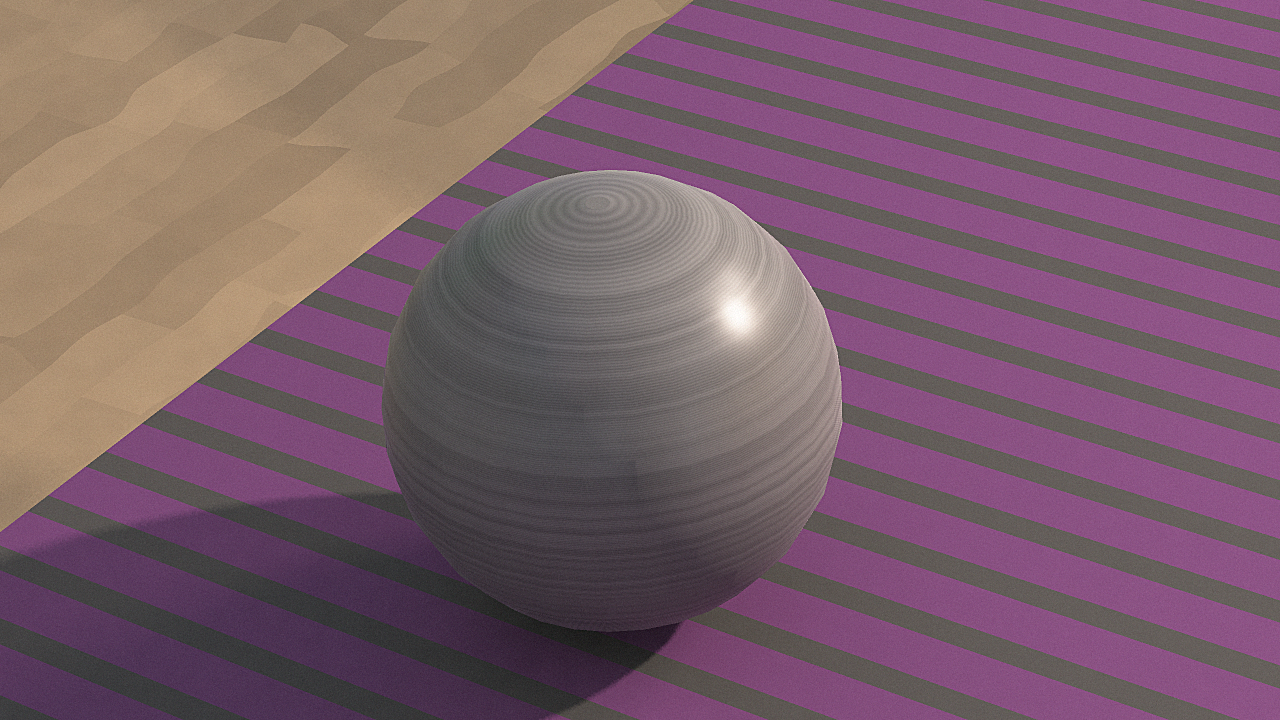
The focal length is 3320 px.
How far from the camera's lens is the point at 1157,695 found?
472mm

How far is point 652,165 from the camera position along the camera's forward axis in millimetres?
605

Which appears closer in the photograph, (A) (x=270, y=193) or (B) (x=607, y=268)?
(B) (x=607, y=268)

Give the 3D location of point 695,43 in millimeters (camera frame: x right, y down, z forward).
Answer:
(11, -61, 643)

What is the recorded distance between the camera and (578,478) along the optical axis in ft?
1.479

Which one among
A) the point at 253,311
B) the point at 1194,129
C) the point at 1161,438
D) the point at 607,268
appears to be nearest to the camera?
the point at 607,268

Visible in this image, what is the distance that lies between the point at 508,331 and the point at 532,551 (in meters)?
0.031

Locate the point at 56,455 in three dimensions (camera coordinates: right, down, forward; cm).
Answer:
(-30.8, 5.0, 175.6)

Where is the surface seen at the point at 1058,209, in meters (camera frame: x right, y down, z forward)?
(0.074, -0.026, 0.584)

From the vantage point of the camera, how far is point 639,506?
0.452 metres

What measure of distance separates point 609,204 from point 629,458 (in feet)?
0.124

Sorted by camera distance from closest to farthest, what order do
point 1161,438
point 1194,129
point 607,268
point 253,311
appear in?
point 607,268, point 1161,438, point 1194,129, point 253,311

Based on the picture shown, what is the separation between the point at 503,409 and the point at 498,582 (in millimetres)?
29

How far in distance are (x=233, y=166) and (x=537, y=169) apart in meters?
1.417

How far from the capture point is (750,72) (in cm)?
63.2

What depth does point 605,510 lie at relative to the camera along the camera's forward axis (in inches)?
17.80

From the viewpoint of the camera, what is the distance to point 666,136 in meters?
0.614

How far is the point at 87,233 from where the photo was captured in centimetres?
194.6

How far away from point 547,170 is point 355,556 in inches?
4.65

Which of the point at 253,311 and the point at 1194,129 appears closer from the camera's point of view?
the point at 1194,129

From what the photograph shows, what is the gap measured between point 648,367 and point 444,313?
1.25 inches

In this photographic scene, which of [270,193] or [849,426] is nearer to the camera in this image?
[849,426]

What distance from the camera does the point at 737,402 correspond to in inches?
17.87
